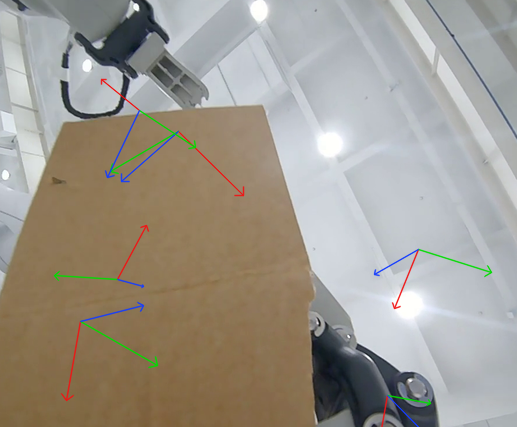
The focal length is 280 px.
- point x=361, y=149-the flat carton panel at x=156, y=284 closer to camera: flat carton panel at x=156, y=284
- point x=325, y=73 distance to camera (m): 5.27
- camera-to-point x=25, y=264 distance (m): 0.07
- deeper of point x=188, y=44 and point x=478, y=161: point x=188, y=44
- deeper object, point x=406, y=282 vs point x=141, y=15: point x=406, y=282
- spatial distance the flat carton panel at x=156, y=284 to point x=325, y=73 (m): 5.93
